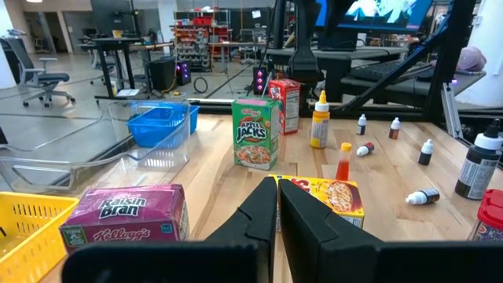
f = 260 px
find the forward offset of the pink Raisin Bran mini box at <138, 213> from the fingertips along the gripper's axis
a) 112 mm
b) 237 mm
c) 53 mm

c) 53 mm

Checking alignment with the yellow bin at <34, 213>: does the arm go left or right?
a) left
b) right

a) left

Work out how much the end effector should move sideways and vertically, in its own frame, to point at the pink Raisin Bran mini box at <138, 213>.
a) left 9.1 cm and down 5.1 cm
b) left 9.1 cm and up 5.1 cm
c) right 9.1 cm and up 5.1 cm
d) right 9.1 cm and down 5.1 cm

a) left 9.1 cm and down 5.1 cm

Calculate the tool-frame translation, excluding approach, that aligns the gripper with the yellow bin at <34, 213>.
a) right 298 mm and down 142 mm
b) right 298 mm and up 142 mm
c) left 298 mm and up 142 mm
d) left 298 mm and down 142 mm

d) left 298 mm and down 142 mm

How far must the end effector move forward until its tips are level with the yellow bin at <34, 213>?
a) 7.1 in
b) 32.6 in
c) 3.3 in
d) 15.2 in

a) 7.1 in

